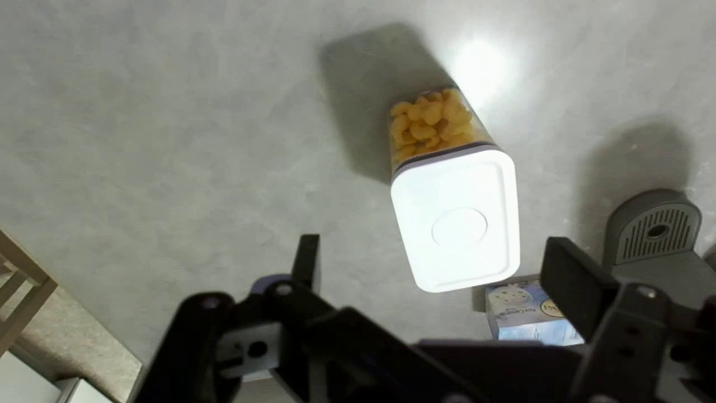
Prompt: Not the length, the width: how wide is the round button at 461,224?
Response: 5.1 cm

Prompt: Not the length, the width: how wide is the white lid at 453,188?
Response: 10.7 cm

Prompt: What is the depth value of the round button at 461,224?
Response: 37.8 cm

